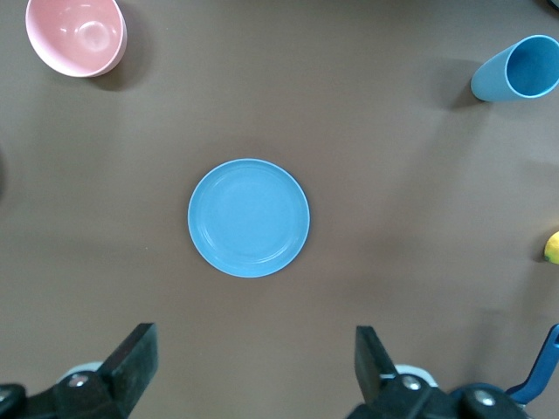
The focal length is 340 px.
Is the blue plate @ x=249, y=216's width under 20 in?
yes
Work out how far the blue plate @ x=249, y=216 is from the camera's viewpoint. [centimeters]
I'd say 57.4 cm.
